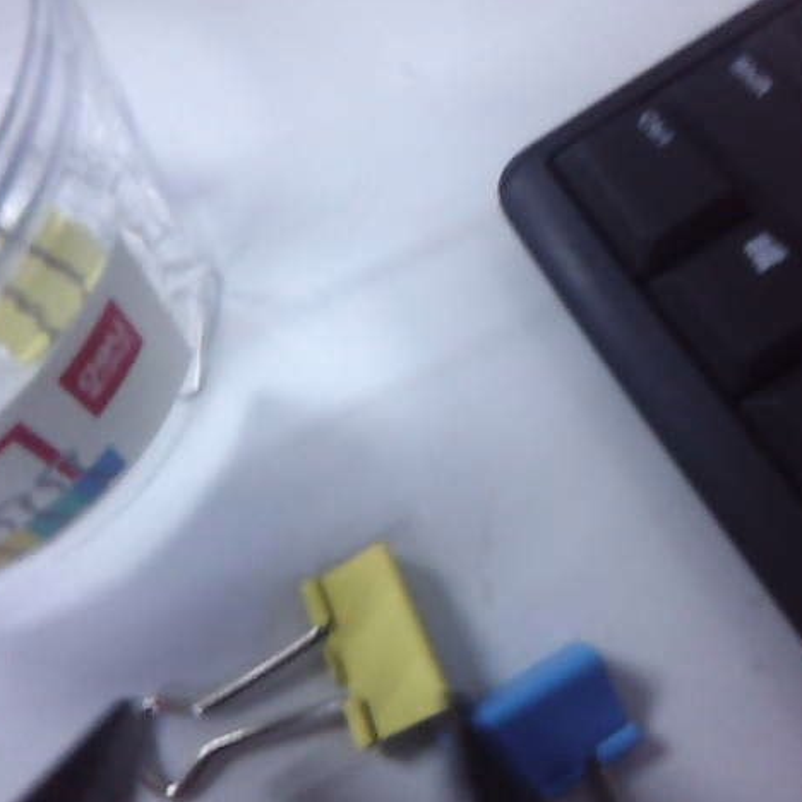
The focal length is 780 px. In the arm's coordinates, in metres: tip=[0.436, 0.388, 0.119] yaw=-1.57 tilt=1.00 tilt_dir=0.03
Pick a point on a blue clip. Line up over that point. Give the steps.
Blue clip: pixel (554, 717)
Spot straight below the gripper: (320, 720)
Error right in the picture ~ 0.034 m
Error up in the picture ~ 0.000 m
Picture right, in the arm's axes = (cos(yaw), sin(yaw)) = (cos(-1.57), sin(-1.57)) = (0.001, -1.000)
Picture up, in the arm's axes = (-sin(yaw), cos(yaw)) = (1.000, 0.001)
Move = error right * picture right + error up * picture up = 0.034 * (0.001, -1.000) + 0.000 * (1.000, 0.001) = (0.000, -0.034) m
Goal = tip + move = (0.436, 0.388) + (0.000, -0.034) = (0.436, 0.354) m
Length of the move = sqrt(0.000**2 + (-0.034)**2) = 0.034 m
Lined up already (within 0.02 m)? 0.034 >= 0.02, so no
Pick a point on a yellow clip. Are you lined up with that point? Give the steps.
Yellow clip: pixel (377, 645)
Spot straight below the gripper: (320, 720)
Error right in the picture ~ 0.009 m
Error up in the picture ~ 0.009 m
Picture right, in the arm's axes = (cos(yaw), sin(yaw)) = (cos(-1.57), sin(-1.57)) = (0.001, -1.000)
Picture up, in the arm's axes = (-sin(yaw), cos(yaw)) = (1.000, 0.001)
Move = error right * picture right + error up * picture up = 0.009 * (0.001, -1.000) + 0.009 * (1.000, 0.001) = (0.009, -0.009) m
Goal = tip + move = (0.436, 0.388) + (0.009, -0.009) = (0.445, 0.379) m
Length of the move = sqrt(0.009**2 + (-0.009)**2) = 0.013 m
Lined up (within 0.02 m)? 0.013 < 0.02, so yes
